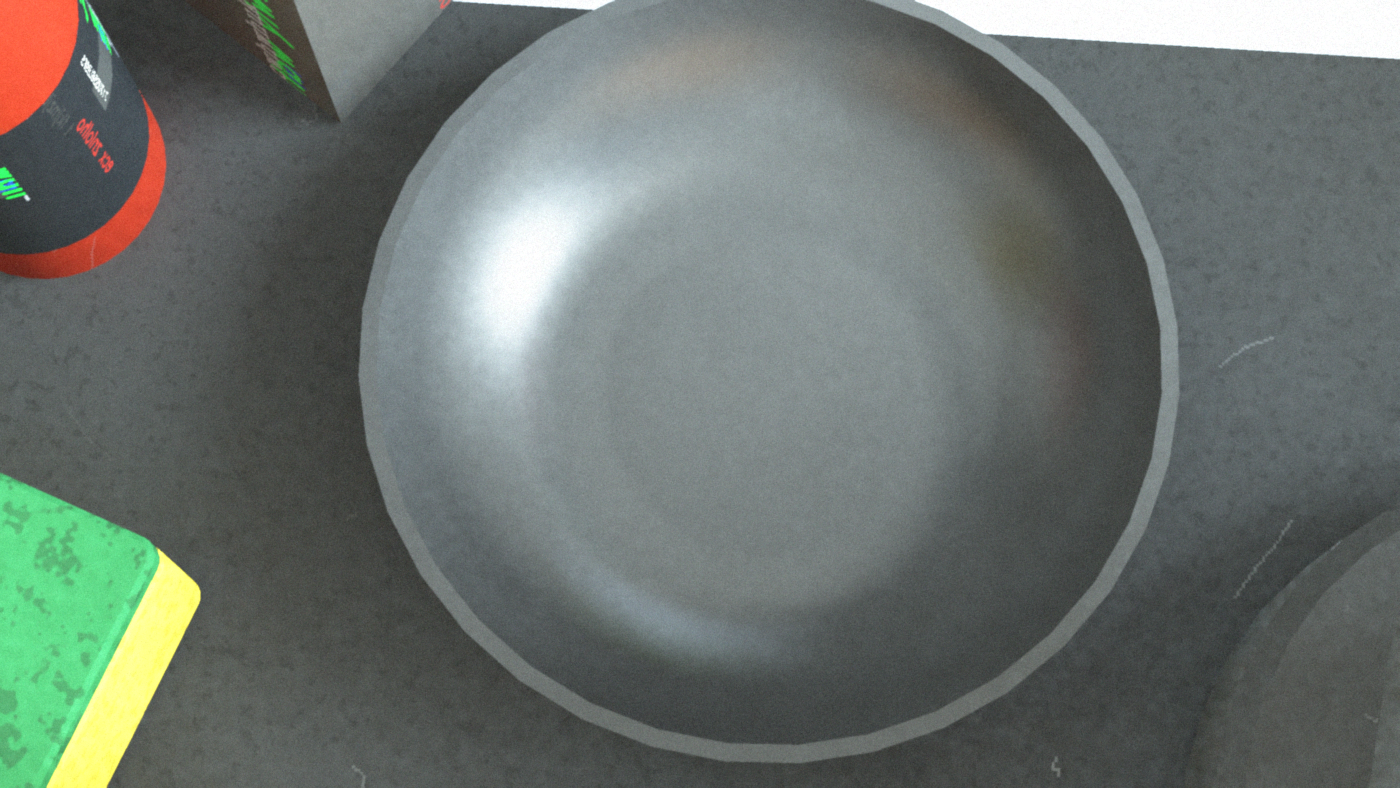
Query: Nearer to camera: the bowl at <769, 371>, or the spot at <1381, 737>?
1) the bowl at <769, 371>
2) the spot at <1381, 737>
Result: 2
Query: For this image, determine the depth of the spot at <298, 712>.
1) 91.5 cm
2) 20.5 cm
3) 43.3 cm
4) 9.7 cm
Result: 3
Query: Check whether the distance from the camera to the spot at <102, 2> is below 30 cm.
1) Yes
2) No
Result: 2
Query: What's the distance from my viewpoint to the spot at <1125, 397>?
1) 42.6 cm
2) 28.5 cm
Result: 1
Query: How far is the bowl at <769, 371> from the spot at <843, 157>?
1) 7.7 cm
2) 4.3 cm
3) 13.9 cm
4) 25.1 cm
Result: 2
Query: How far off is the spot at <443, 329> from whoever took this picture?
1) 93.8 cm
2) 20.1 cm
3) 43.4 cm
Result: 3
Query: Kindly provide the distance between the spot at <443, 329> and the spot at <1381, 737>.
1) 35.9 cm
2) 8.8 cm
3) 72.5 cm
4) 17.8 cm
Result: 4
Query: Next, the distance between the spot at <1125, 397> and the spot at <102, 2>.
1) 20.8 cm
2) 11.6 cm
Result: 1
